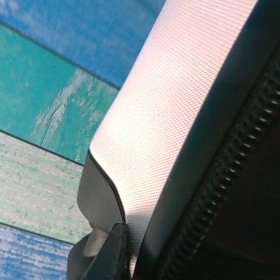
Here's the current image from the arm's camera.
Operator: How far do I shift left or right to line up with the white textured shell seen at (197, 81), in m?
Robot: That's 0.016 m right.
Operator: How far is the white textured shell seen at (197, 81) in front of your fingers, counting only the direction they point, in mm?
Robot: 10 mm more.
